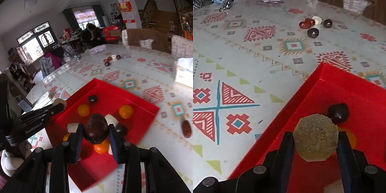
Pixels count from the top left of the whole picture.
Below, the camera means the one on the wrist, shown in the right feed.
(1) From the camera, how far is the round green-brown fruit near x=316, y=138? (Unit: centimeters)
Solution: 11.1
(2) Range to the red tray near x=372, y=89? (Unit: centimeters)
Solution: 25.4
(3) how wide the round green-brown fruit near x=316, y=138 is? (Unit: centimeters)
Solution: 3.1
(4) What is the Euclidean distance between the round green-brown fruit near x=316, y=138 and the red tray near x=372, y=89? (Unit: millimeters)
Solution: 170
